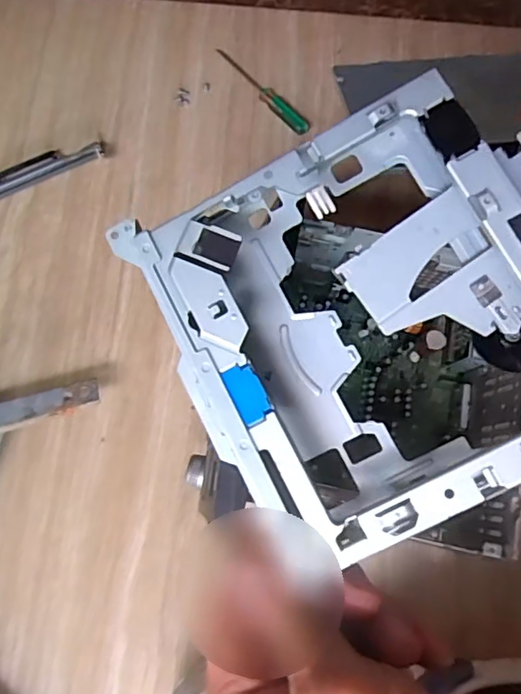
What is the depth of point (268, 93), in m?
0.50
